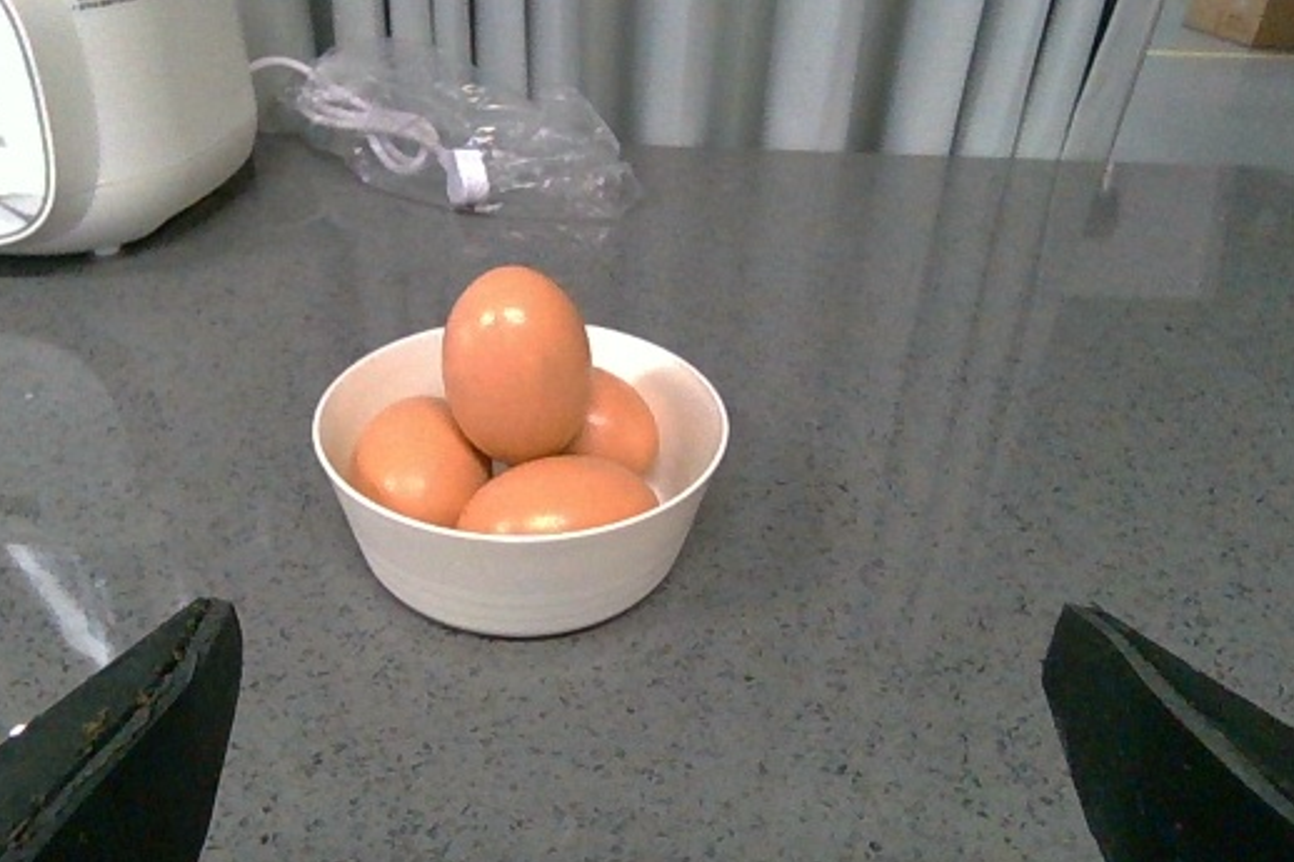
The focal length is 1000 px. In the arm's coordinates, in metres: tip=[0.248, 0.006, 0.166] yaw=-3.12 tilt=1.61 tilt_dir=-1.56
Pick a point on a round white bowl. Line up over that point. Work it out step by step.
Round white bowl: pixel (523, 550)
Where the gripper would land: below the picture
Gap right in the picture ≈ -0.015 m
Gap up in the picture ≈ 0.119 m
Picture right, in the arm's axes = (cos(yaw), sin(yaw)) = (cos(-3.12), sin(-3.12)) = (-1.000, -0.022)
Picture up, in the arm's axes = (-sin(yaw), cos(yaw)) = (0.022, -1.000)
Move = gap right * picture right + gap up * picture up = -0.015 * (-1.000, -0.022) + 0.119 * (0.022, -1.000) = (0.018, -0.119) m
Goal = tip + move = (0.248, 0.006) + (0.018, -0.119) = (0.266, -0.113) m
Distance to move = sqrt(0.018^2 + (-0.119)^2) = 0.120 m
Lined up before moving (within 0.02 m)? 0.120 >= 0.02, so no
